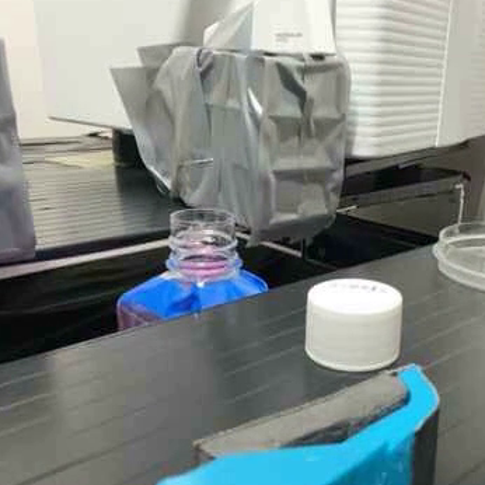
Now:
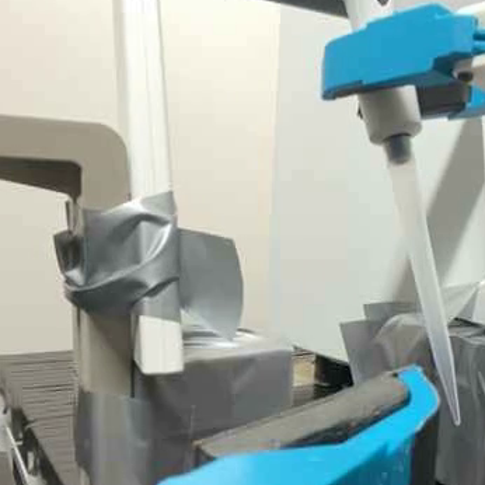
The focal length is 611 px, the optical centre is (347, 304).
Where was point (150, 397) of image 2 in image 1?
out of view
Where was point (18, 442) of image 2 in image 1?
out of view
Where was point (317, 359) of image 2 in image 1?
[114, 137]
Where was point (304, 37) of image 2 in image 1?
out of view
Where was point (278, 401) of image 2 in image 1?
out of view
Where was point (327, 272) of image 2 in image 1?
[102, 25]
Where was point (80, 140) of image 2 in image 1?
out of view
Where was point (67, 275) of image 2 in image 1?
out of view
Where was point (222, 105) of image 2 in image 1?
out of view
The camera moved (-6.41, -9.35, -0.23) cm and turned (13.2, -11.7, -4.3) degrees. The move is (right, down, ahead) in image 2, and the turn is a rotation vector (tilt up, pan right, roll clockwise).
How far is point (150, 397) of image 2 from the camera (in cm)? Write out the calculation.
Match in image 1: out of view, so can't triangulate
Estimated depth ≈ 32.4 cm
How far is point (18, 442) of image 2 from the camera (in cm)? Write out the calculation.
Match in image 1: out of view, so can't triangulate
Estimated depth ≈ 59.8 cm
